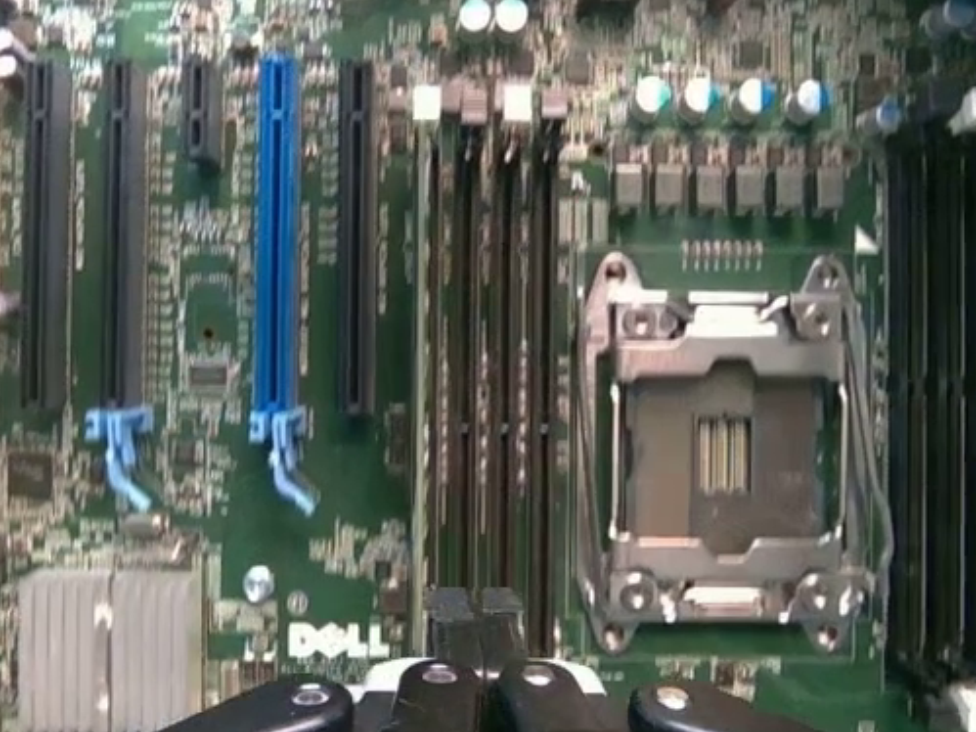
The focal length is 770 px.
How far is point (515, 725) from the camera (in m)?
0.088
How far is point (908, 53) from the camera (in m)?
0.204
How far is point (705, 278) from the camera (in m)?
0.204
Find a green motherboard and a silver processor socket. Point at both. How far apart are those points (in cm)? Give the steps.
Green motherboard: pixel (204, 482), depth ~ 20.5 cm
Silver processor socket: pixel (726, 443), depth ~ 20.1 cm
Gap across the image ~ 13.8 cm
Depth gap = 20.5 - 20.1 = 0.4 cm
Total distance = sqrt(gap across the image**2 + depth gap**2) = sqrt(13.8**2 + 0.4**2) = 13.8 cm
